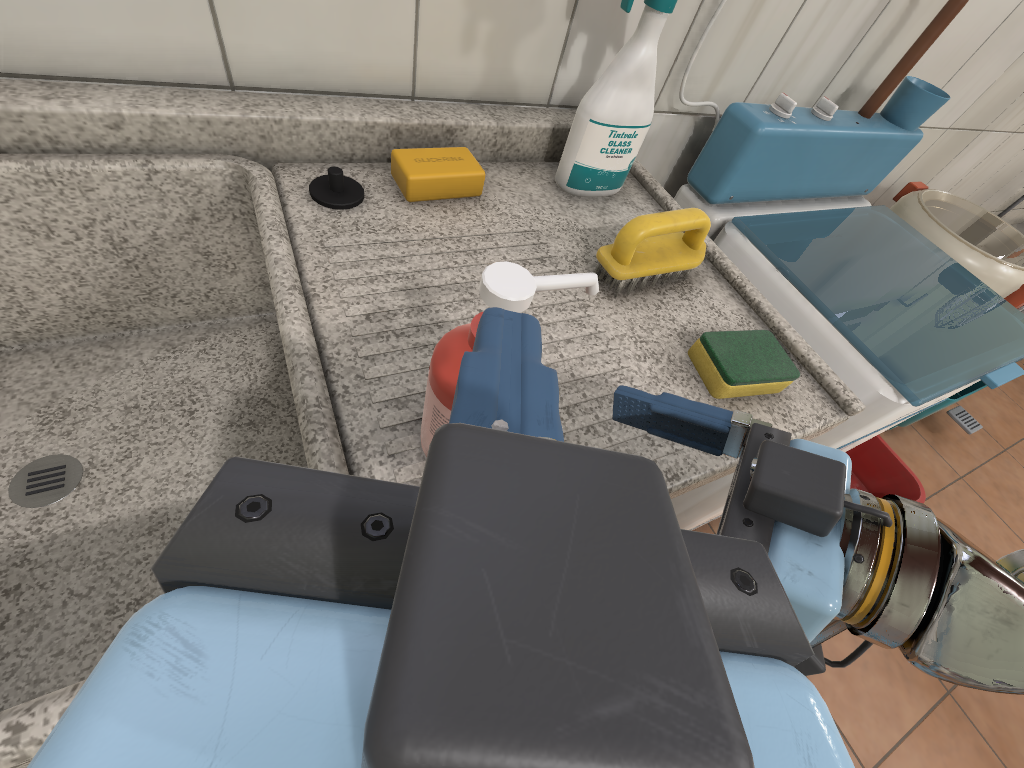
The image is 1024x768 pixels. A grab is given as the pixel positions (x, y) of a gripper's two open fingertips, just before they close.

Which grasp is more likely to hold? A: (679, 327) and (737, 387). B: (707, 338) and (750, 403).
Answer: B

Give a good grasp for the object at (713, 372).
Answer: [[689, 341], [751, 402]]

